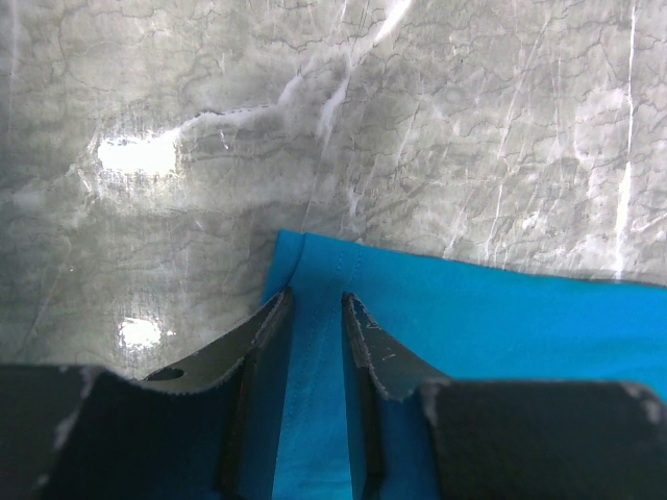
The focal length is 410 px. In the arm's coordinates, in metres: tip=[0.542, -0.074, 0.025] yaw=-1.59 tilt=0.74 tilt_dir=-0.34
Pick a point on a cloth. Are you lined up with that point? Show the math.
Cloth: at (477, 322)
Spot straight below the gripper: (311, 295)
Gap right in the picture ≈ 0.073 m
Gap up in the picture ≈ -0.018 m
Picture right, in the arm's axes = (cos(yaw), sin(yaw)) = (cos(-1.59), sin(-1.59)) = (-0.019, -1.000)
Picture up, in the arm's axes = (-sin(yaw), cos(yaw)) = (1.000, -0.019)
Move = gap right × picture right + gap up × picture up = 0.073 × (-0.019, -1.000) + (-0.018) × (1.000, -0.019) = (-0.019, -0.073) m
Goal = tip + move = (0.542, -0.074) + (-0.019, -0.073) = (0.523, -0.147) m
Distance to move = √((-0.019)² + (-0.073)²) = 0.075 m
Lined up (within 0.02 m)? 0.075 ≥ 0.02, so no
